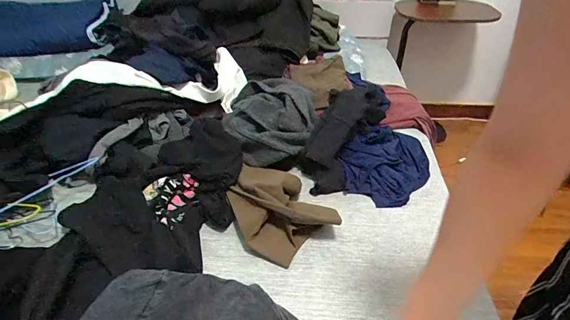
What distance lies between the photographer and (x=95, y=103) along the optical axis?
83.5cm

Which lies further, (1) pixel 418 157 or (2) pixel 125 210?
(1) pixel 418 157

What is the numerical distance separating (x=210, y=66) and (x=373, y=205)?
2.057 feet

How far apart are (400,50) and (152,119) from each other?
112.1cm

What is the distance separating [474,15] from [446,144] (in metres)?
0.58

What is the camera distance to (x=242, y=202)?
0.72 metres

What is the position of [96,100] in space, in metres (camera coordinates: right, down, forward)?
(-0.451, -0.142, 0.839)

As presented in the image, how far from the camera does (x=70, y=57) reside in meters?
1.21

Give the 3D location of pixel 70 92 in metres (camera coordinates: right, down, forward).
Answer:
(-0.505, -0.159, 0.827)

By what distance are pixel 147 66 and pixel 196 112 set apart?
0.586 feet

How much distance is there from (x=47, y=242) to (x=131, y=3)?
119.9 centimetres

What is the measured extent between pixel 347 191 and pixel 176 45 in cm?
65.5

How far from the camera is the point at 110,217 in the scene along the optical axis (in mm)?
672

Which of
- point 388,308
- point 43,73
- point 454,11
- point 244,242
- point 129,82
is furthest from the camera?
point 454,11

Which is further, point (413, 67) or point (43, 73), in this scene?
point (413, 67)

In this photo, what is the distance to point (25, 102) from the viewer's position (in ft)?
3.54

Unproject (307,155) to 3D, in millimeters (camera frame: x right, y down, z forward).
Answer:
(53, -12, 821)

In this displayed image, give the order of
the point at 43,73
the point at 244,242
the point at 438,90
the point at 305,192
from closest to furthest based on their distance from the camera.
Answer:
1. the point at 244,242
2. the point at 305,192
3. the point at 43,73
4. the point at 438,90

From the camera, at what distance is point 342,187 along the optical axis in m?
0.80

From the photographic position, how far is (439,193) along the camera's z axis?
0.77 m

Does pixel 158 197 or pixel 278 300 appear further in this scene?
pixel 158 197

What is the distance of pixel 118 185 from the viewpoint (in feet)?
2.49

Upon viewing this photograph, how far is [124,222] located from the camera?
677 mm
